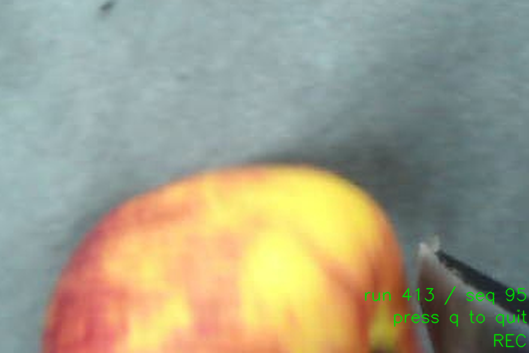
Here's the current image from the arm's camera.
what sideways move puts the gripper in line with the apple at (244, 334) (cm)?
right by 0.7 cm

